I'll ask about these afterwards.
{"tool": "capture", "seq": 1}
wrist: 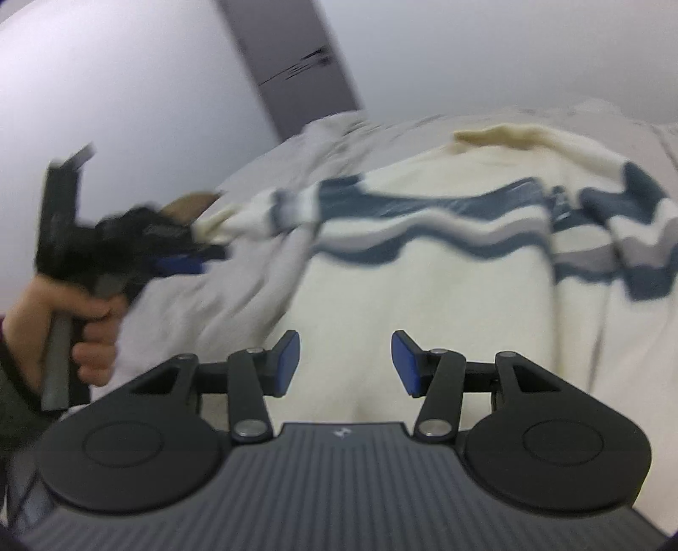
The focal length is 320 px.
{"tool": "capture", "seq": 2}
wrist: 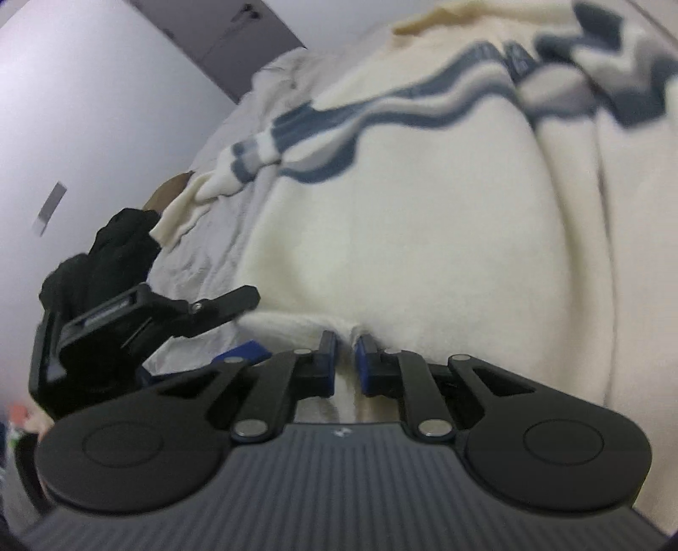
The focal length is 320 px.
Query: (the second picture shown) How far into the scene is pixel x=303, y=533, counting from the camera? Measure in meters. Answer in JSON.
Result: {"value_m": 0.03}
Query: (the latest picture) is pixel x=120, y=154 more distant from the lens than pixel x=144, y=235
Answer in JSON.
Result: {"value": true}
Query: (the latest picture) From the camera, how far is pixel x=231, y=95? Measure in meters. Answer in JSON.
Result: {"value_m": 2.05}
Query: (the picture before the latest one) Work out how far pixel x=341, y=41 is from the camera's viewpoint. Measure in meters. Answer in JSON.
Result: {"value_m": 1.36}
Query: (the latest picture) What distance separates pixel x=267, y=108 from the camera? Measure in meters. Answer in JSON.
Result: {"value_m": 0.78}
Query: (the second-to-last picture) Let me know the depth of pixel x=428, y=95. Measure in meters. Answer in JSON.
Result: {"value_m": 1.27}
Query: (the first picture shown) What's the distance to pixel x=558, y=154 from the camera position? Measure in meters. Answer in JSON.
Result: {"value_m": 0.41}
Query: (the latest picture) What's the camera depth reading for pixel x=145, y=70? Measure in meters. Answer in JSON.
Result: {"value_m": 1.57}
